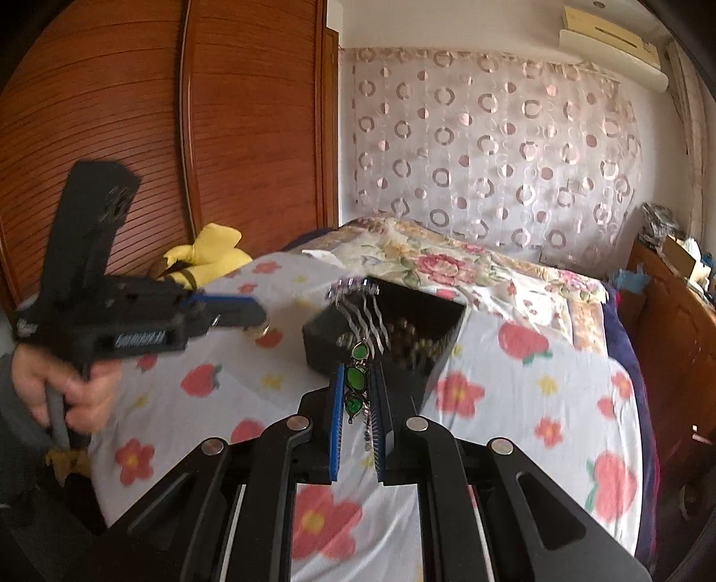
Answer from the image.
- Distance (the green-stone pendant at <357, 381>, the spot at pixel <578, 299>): 1189 mm.
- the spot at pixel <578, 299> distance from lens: 870 mm.
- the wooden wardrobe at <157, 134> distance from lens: 567 mm.
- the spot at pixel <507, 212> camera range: 1700 mm.
